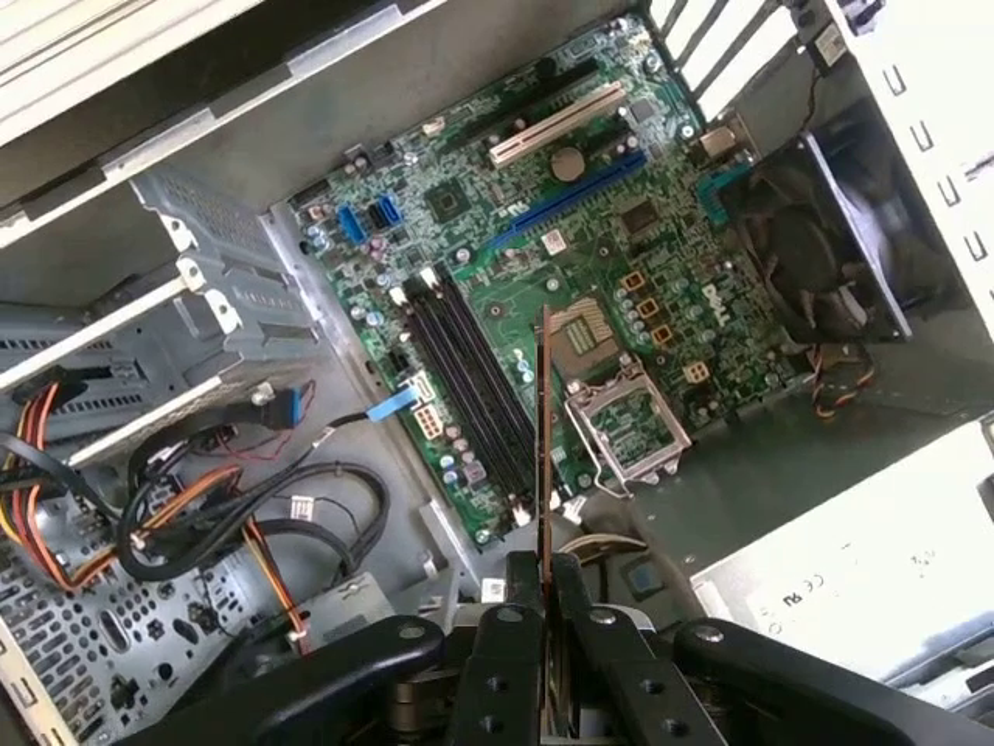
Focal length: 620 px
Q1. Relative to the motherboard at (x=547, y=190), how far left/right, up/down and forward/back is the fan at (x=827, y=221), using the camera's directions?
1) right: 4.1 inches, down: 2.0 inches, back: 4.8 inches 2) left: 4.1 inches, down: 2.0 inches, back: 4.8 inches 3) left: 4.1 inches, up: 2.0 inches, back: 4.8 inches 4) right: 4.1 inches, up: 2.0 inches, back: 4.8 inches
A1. 1

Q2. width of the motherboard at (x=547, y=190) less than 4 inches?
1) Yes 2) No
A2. 2

